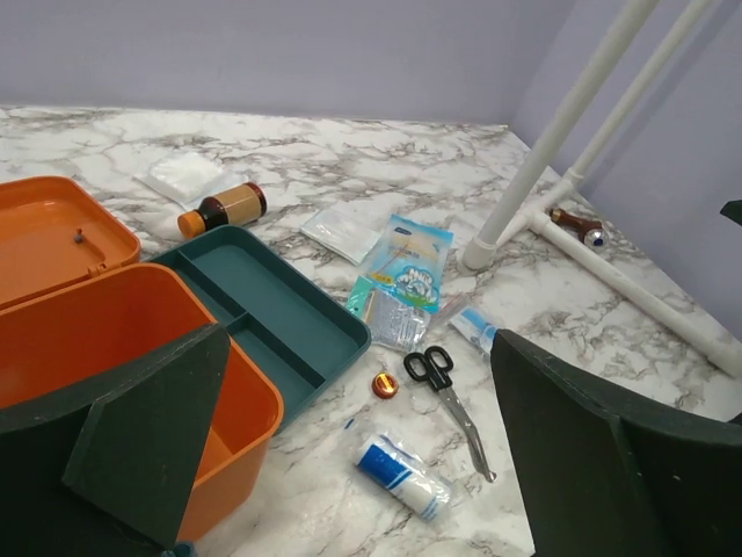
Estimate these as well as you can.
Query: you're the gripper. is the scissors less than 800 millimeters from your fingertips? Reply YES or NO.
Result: YES
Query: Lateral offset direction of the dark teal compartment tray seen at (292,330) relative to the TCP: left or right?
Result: left
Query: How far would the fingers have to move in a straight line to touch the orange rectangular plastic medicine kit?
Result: 304 millimeters
